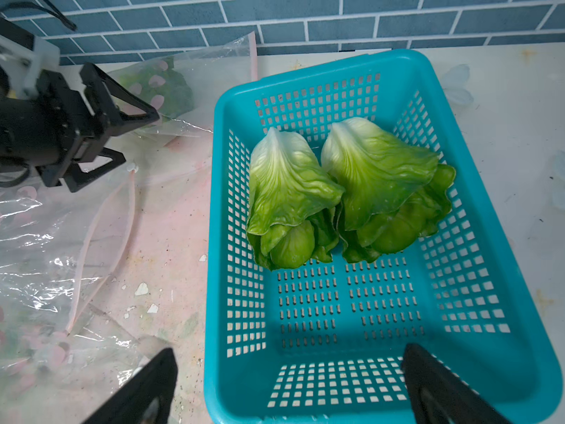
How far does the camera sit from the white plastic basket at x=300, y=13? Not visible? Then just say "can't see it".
can't see it
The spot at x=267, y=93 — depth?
Approximately 323 mm
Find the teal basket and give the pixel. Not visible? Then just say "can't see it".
x=470, y=279
